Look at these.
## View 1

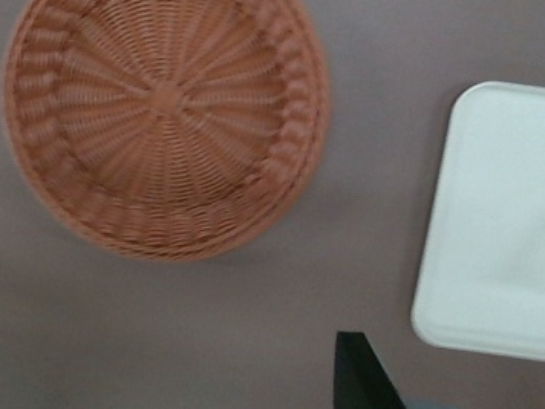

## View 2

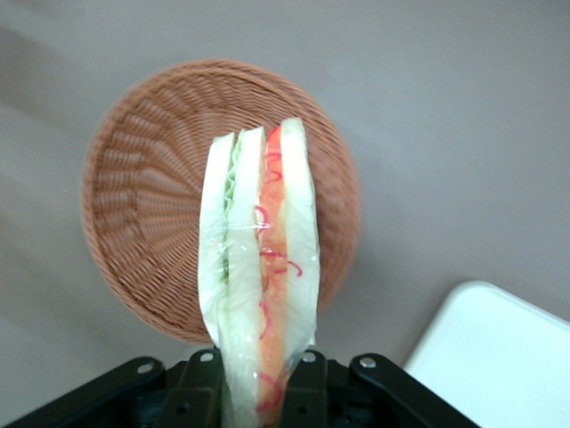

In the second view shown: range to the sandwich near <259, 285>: 128 mm
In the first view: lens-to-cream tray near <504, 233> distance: 612 mm
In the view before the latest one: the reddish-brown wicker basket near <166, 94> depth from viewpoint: 554 mm
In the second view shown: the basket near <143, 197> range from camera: 403 mm
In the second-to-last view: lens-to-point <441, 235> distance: 611 mm
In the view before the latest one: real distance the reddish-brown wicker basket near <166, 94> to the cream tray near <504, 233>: 357 mm
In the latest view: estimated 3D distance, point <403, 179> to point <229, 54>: 237 mm
